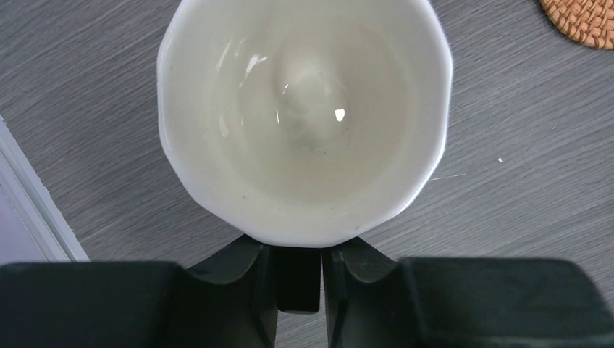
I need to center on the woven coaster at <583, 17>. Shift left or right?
right
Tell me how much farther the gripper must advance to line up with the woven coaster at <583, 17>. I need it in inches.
roughly 4.0 in
